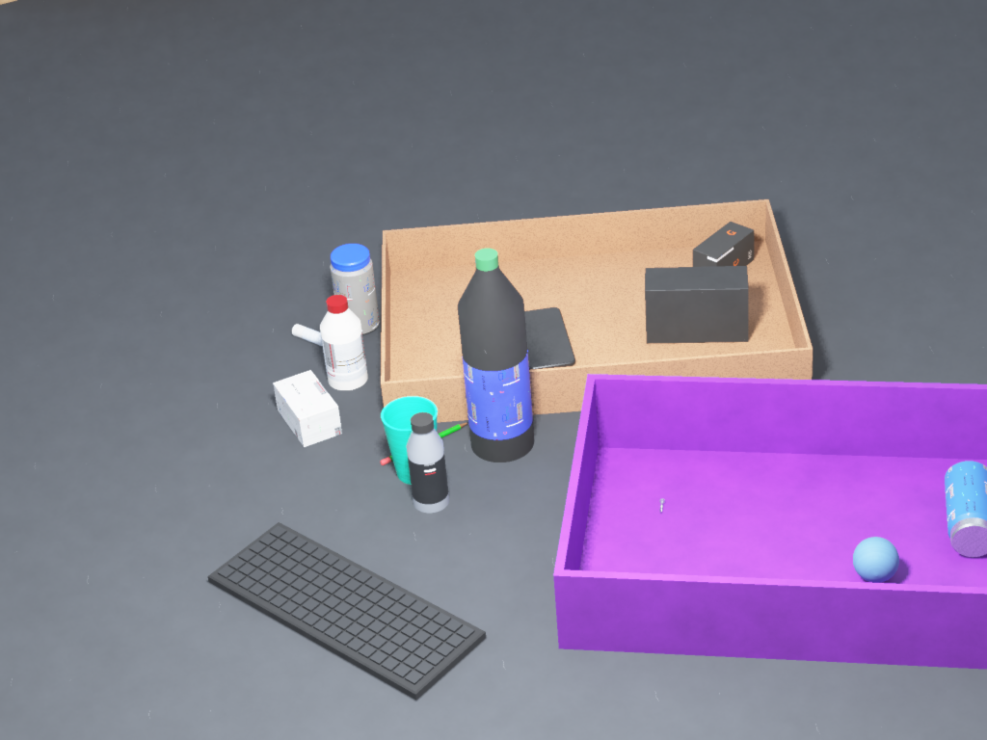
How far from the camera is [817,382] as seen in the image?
2596mm

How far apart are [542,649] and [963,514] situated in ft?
1.813

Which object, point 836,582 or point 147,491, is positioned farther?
point 147,491

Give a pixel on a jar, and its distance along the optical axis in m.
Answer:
(356, 283), 2.905 m

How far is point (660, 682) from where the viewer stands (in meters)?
2.342

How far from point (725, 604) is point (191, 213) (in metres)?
1.353

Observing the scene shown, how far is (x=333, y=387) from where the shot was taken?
9.397 feet

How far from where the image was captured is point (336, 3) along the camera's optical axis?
12.782 ft

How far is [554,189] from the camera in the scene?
3.268 m

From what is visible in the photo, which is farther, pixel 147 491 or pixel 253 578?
pixel 147 491

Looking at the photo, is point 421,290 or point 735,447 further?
point 421,290

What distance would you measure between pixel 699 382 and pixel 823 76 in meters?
1.095

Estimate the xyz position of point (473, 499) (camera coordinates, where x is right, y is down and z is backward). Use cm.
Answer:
(-2.6, 17.3, -263.9)

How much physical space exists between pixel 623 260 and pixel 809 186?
36.8 cm

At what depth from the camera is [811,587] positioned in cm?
228.4

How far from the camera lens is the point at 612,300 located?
9.808ft

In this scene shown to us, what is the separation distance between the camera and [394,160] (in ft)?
11.095

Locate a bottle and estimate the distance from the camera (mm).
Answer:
(495, 363), 2598 mm

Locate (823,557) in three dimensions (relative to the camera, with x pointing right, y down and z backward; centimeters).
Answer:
(41.7, 23.7, -249.4)
